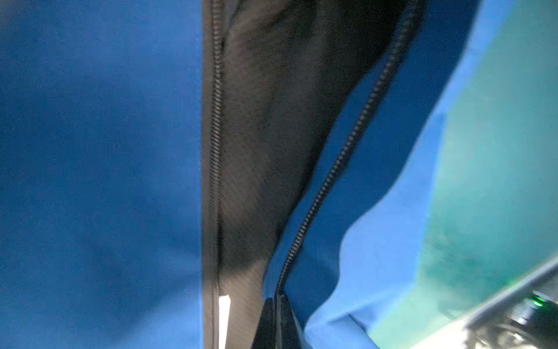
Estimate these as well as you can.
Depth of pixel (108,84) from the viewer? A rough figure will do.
approximately 7 cm
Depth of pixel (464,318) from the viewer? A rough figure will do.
approximately 26 cm
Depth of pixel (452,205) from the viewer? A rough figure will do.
approximately 18 cm
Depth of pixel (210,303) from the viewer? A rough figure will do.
approximately 13 cm
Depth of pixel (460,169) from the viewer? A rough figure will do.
approximately 17 cm
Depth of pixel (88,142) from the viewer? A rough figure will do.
approximately 8 cm
